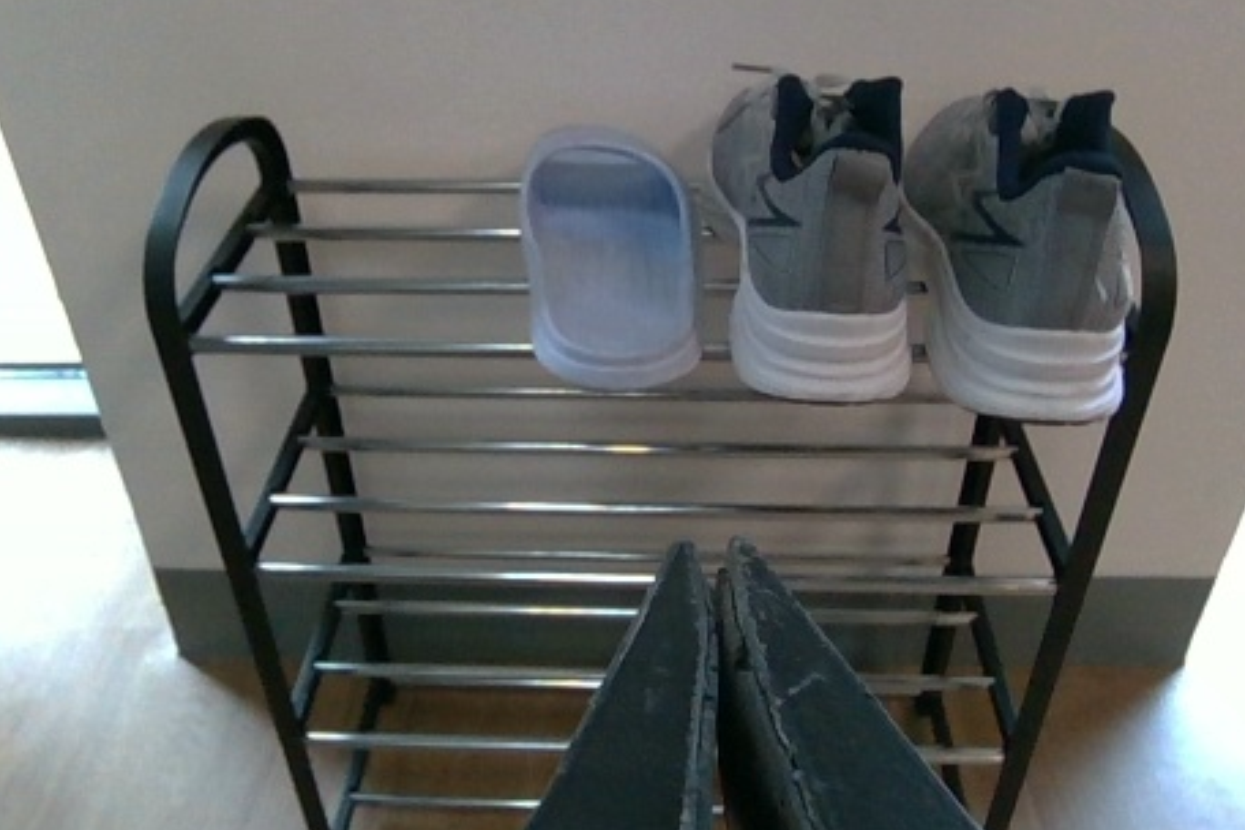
If the arm slides the white slipper @ x=610, y=227 to the right in the image, does that move it away from or toward the shoe @ x=1022, y=227?
Toward
To push the rack @ x=326, y=446 off the nearer of the photo's left and right edges, which side of it do I poke, left or right?
Right
A bar sliding in from the right side of the image would reach which one last, the white slipper @ x=610, y=227 or the white sole @ x=1017, y=372?
The white slipper
